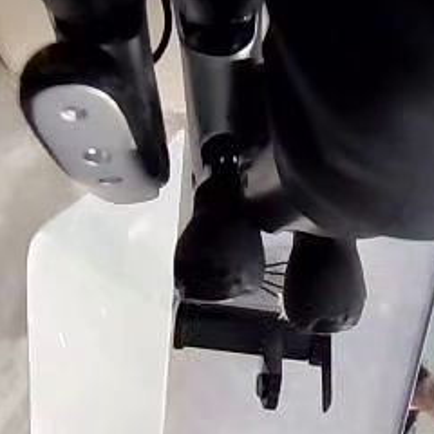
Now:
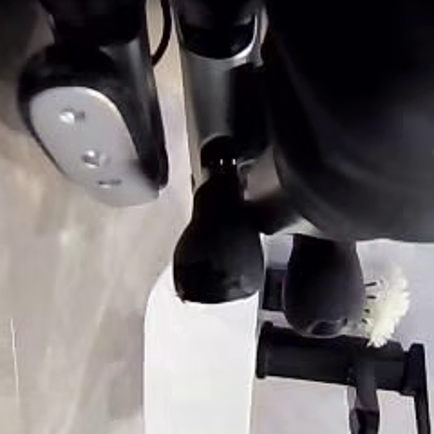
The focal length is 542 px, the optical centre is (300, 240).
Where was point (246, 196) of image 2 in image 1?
on the gripper
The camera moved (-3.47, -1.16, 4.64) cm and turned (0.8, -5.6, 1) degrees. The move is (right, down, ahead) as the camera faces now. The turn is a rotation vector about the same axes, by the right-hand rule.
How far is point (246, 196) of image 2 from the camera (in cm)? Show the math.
Match in image 1: it moves with the camera, so can't triangulate
Depth ~ 10.4 cm
